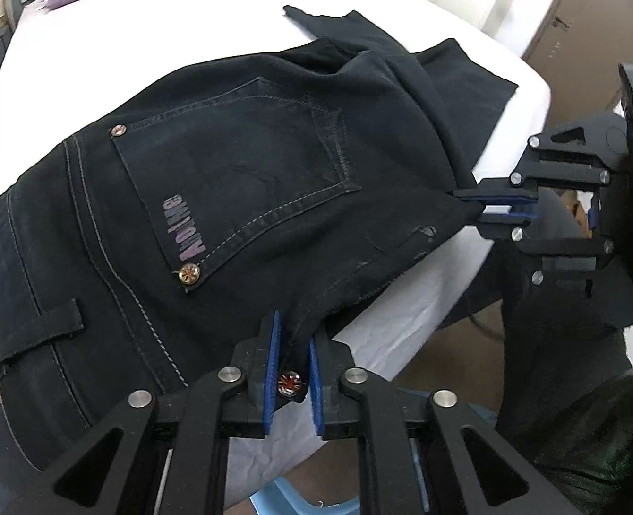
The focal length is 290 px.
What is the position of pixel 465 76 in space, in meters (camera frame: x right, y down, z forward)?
(0.288, -0.333, 0.425)

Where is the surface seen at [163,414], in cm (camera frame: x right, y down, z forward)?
(-3.8, 4.0, 5.9)

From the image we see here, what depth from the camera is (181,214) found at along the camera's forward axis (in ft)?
0.462

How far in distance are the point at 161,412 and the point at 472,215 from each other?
6.98 inches

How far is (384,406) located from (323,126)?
177 millimetres

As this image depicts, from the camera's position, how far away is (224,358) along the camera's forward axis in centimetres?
12.6

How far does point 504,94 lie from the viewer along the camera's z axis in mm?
420

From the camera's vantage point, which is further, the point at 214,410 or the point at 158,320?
the point at 158,320

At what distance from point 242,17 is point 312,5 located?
215 millimetres

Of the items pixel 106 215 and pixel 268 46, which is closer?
pixel 106 215

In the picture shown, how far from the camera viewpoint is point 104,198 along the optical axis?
0.434 feet

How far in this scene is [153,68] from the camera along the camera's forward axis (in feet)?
0.878

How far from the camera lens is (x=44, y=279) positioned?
108 millimetres

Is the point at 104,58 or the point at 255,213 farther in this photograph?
the point at 104,58

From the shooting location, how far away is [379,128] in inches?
7.41

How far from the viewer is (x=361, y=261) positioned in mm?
133

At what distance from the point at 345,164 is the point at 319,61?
0.130 m
